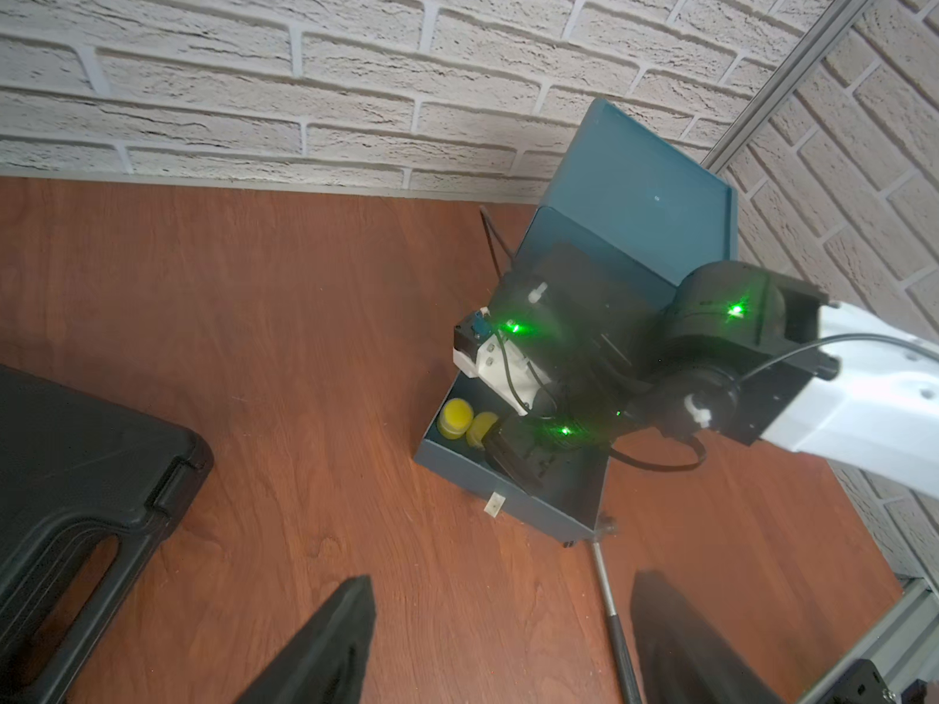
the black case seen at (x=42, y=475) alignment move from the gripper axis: 30.1 centimetres left / 8.8 centimetres down
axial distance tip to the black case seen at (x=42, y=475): 13.4 centimetres
